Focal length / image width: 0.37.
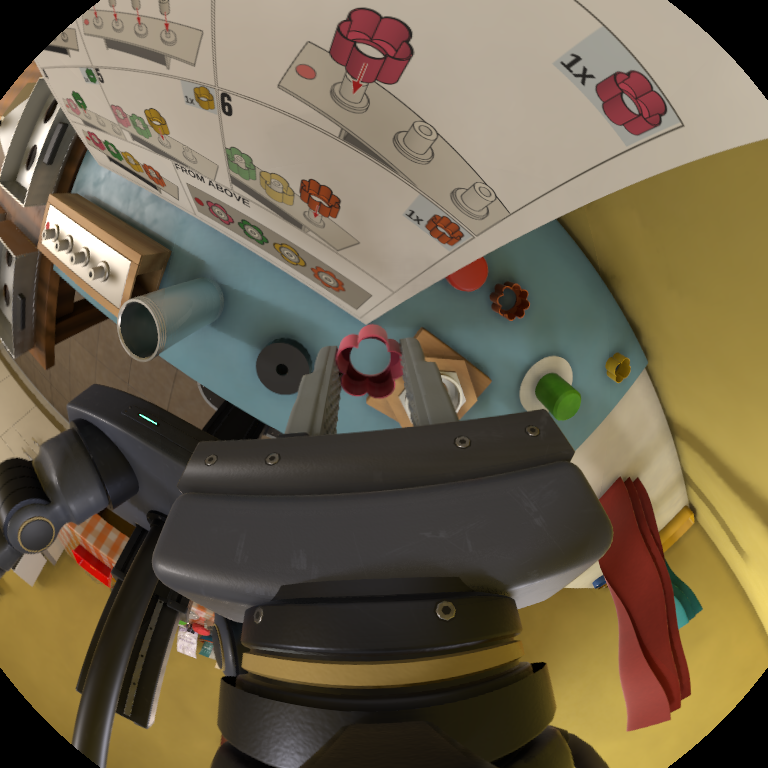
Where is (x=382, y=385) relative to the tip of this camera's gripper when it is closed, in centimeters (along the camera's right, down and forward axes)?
(0.7, 1.6, 0.5)

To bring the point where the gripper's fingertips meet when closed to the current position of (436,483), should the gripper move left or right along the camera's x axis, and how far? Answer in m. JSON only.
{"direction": "right", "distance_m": 0.020}

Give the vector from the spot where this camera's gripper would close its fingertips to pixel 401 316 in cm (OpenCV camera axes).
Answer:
(2.5, -5.1, 11.4)

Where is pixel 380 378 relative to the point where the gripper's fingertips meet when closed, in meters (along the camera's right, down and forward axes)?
(0.006, 0.012, 0.006)

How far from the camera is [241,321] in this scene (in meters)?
0.27

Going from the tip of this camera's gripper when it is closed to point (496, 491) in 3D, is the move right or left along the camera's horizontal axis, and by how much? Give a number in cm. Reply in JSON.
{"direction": "right", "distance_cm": 3.2}

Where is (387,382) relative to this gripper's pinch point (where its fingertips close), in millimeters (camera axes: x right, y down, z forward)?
(10, 14, 4)

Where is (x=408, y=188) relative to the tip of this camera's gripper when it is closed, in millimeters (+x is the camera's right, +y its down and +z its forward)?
(17, -59, -71)

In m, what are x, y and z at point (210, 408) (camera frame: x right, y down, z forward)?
(-0.845, 0.119, 1.224)

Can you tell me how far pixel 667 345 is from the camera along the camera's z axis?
233 mm

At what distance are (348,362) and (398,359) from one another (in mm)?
29

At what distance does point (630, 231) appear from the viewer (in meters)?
0.15

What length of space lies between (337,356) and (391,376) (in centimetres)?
3.6

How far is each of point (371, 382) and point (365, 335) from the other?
36 millimetres

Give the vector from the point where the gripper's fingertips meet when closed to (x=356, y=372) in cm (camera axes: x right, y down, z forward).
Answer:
(-0.8, 0.9, 0.4)

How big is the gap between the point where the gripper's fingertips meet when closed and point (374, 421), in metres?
0.18

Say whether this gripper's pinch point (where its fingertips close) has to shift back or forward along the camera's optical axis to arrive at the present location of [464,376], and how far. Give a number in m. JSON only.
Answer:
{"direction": "forward", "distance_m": 0.120}

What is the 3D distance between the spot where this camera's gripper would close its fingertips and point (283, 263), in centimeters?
13.8

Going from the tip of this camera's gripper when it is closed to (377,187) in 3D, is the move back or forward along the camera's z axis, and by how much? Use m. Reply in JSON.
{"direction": "back", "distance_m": 0.064}

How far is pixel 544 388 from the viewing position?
11.56 inches
